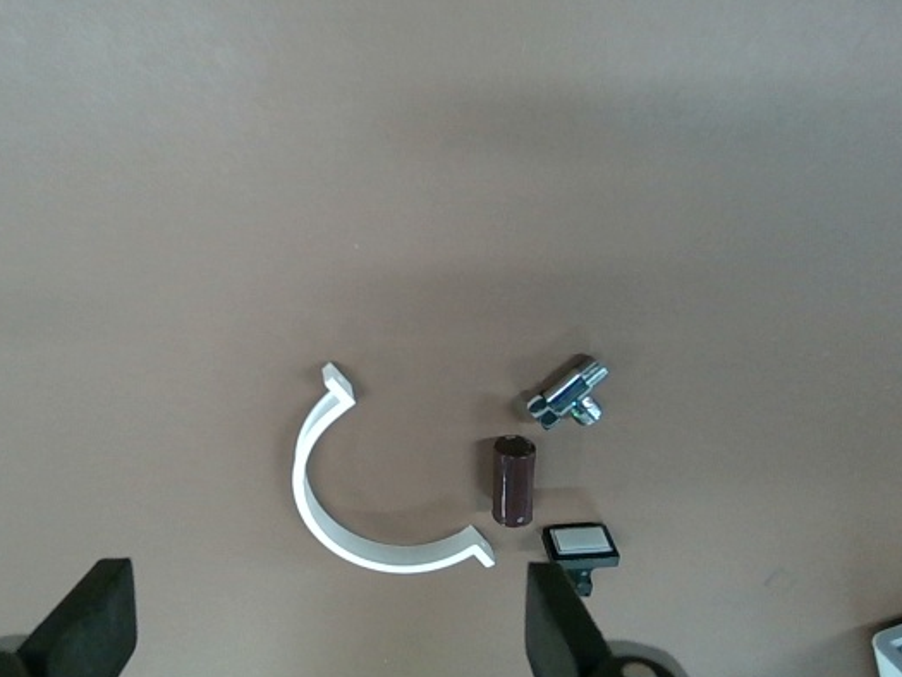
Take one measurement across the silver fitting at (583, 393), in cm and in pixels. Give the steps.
Physical size ≈ 5.6 cm
Opposite edges: (544, 427), (607, 374)
Apparent size = √((607 - 544)² + (427 - 374)²) = 82 px
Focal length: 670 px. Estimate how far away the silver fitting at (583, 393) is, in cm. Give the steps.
Distance from the camera = focal length × physical size / apparent size = 670 × 5.6 / 82 = 45.8 cm
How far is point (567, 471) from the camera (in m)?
0.499
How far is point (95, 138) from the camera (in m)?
0.397
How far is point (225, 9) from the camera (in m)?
0.373
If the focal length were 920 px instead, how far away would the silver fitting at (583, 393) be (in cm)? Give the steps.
Distance from the camera = focal length × physical size / apparent size = 920 × 5.6 / 82 = 62.8 cm
